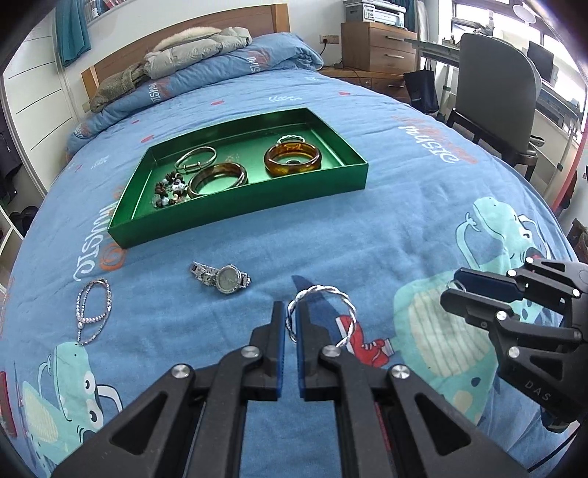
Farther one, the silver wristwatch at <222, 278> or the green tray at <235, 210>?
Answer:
green tray
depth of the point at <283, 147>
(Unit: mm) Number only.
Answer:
294
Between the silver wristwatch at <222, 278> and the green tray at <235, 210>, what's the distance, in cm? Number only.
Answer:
7.7
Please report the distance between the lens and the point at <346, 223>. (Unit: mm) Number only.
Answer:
211
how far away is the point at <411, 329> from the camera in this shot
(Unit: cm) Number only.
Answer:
14.8
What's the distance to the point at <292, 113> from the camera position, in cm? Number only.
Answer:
35.3
